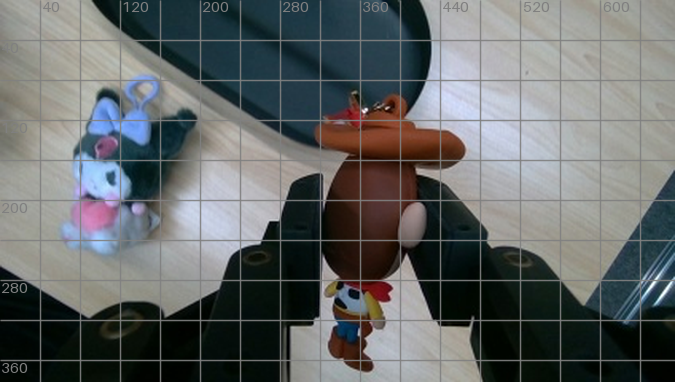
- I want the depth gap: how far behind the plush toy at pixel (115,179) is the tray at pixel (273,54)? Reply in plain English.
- I'd say 1.7 inches.
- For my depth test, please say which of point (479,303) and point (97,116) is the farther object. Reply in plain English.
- Point (97,116) is farther.
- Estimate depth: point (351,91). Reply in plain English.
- 11.6 inches, roughly.
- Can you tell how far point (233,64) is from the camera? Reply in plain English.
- Point (233,64) sits about 11.5 inches away.
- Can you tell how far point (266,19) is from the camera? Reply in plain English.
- It's roughly 11.4 inches from the lens.
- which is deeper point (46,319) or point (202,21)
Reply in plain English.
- I'd go with point (46,319).
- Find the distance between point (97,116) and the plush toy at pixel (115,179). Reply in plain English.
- Somewhere around 1.9 inches.
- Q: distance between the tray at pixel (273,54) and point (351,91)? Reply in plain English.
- My estimate is 2.9 inches.
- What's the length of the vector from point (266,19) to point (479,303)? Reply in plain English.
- The distance is about 11.4 inches.
